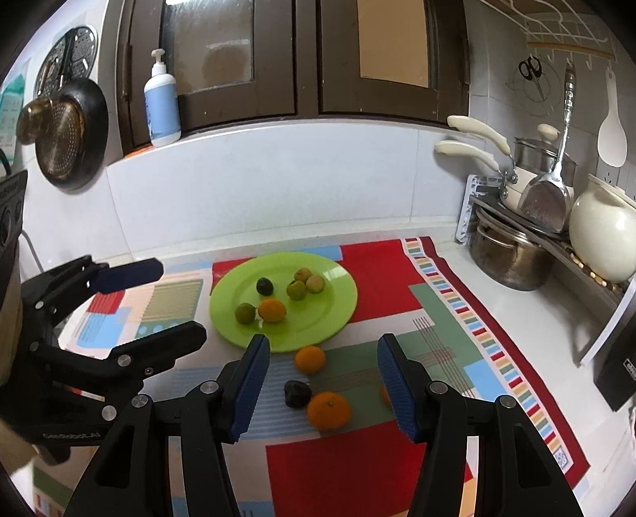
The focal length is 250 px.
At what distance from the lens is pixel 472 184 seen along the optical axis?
426 millimetres

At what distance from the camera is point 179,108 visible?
1.168ft

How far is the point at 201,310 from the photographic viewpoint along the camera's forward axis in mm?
358

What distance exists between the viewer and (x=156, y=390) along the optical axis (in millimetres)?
230

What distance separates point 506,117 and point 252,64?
0.54 m

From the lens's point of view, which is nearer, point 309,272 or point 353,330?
point 353,330

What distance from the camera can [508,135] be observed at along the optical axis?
39.6cm

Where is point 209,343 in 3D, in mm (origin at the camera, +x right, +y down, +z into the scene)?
(-147, 113, 301)

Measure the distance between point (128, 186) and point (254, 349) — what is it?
0.44m

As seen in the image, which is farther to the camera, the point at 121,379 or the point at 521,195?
the point at 521,195

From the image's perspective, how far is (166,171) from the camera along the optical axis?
0.35 metres

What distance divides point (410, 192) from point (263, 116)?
319 mm

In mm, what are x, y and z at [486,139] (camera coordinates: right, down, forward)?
(376, -274, 421)

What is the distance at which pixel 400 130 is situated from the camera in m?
0.39

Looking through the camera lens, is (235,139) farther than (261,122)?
No

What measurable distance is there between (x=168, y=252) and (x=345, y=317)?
1.189ft

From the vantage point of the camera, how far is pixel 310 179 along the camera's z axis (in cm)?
41.9

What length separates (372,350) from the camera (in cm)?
29.1

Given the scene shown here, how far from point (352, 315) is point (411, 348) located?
0.09 m

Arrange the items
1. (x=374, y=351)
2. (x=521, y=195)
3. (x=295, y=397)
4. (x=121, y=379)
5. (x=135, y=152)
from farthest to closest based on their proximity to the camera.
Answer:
(x=135, y=152) → (x=521, y=195) → (x=374, y=351) → (x=295, y=397) → (x=121, y=379)

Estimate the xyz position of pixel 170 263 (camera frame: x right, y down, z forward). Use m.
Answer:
(-0.287, 0.006, 0.428)

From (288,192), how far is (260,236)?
3.78 inches

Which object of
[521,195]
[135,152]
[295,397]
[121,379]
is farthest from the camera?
[135,152]
